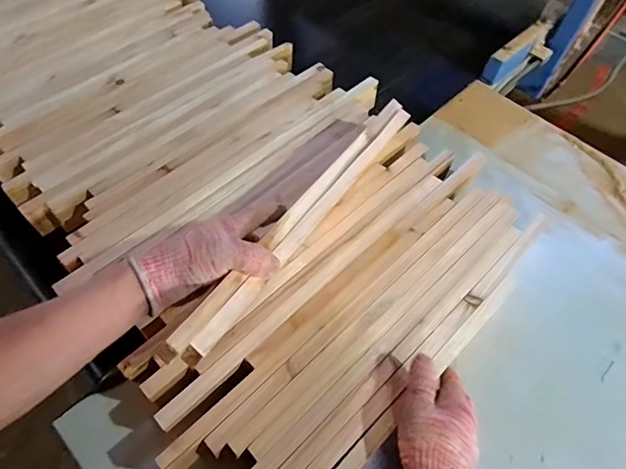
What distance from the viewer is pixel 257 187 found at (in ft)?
2.151

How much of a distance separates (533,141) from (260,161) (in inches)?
19.06

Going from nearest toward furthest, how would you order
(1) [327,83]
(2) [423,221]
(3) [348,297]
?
(3) [348,297], (2) [423,221], (1) [327,83]

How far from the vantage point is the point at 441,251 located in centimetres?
60.1

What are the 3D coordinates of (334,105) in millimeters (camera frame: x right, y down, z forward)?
(37, -223, 759)

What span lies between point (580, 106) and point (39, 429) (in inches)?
90.66

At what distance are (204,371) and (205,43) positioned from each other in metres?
0.628

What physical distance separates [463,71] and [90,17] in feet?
2.474

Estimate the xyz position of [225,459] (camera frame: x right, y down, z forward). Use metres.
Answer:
(-0.099, 0.254, 0.493)

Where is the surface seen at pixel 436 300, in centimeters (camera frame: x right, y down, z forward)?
(15.5, 8.4, 56.0)

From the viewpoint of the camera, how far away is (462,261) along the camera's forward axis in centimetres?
59.4

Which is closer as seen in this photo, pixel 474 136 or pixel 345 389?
pixel 345 389

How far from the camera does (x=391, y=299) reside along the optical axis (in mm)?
557

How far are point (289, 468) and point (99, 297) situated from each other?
0.837 ft

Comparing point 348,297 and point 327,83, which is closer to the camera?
point 348,297

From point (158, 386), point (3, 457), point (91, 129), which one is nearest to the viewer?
point (158, 386)

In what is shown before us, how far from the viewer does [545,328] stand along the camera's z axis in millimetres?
613

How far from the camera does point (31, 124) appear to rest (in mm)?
691

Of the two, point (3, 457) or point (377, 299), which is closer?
point (377, 299)

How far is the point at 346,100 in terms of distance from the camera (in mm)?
770

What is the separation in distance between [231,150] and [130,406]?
15.34 inches

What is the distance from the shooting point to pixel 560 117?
1.932m

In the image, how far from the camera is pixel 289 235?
0.490m
